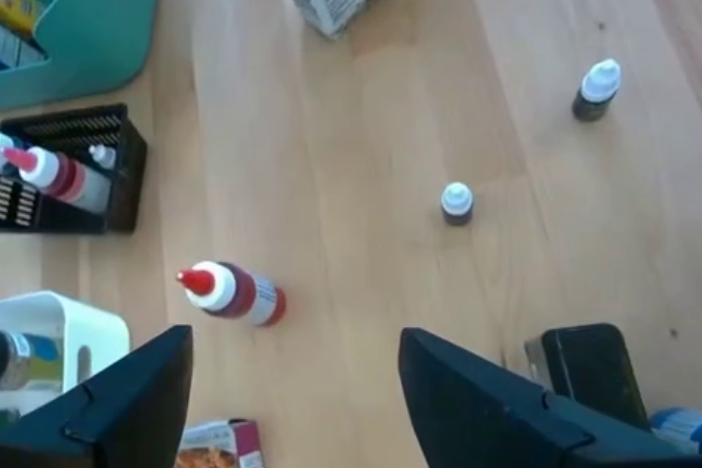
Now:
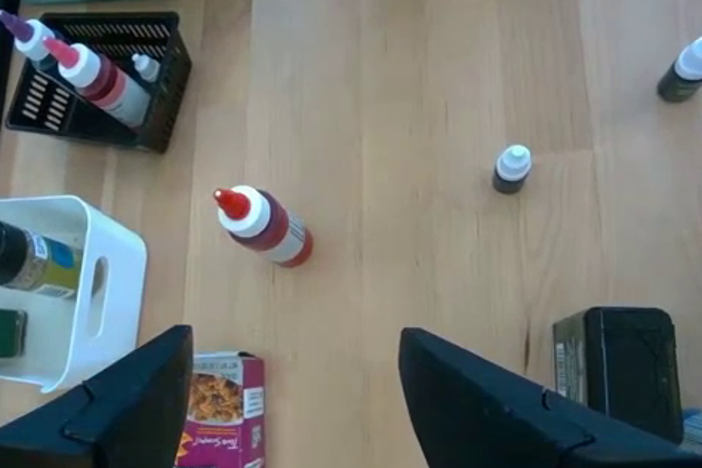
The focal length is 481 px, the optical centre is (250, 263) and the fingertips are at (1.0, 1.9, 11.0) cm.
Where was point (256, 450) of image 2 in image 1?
out of view
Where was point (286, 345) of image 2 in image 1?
[276, 405]
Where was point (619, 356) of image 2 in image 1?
[579, 373]
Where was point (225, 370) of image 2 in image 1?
[218, 441]
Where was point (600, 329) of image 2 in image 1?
[558, 350]
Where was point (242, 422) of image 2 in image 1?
out of view
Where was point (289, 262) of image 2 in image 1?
[266, 323]
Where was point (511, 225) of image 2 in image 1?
[468, 255]
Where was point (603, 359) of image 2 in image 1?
[566, 377]
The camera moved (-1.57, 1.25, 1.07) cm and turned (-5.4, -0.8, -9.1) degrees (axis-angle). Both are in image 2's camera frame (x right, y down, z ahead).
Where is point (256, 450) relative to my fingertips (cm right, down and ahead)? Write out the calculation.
In image 1: out of view, so can't triangulate
Depth ≈ 31.8 cm
Right of the camera = (x - centre x) * depth / focal length = (256 - 250) * 31.8 / 481 = 0.4 cm
Down from the camera = (y - centre y) * depth / focal length = (450 - 263) * 31.8 / 481 = 12.4 cm
From the fingertips = (right, down, depth) - fingertips = (0.4, 12.4, 31.8) - (1.0, 1.9, 11.0) = (-0.6, 10.5, 20.8) cm
If I closed now, would that point be between the fingertips? no
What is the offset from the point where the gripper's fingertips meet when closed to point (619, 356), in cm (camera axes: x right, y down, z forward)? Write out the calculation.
In image 1: (579, 373)
Lens distortion: small
Without the rotation = (579, 373) rotated by (5.4, 0.8, 9.1) degrees = (564, 377)
Shift in x = 564 - 619 = -55 px
Pixels from centre = 564 - 250 = 314 px
Depth = (focal length * move right - pixels from centre * move ahead) / shift = (481 * (-1.57) - 314 * 1.07) / (-55) = (-755.17 - 335.98) / (-55) = -1091.15 / (-55) = 19.8 cm
Right of the camera ≈ 15.4 cm
Down from the camera ≈ 3.9 cm
From the fingertips = (right, down, depth) - fingertips = (15.4, 3.9, 19.8) - (1.0, 1.9, 11.0) = (14.4, 2.0, 8.8) cm
If I closed now, would that point be between the fingertips? no
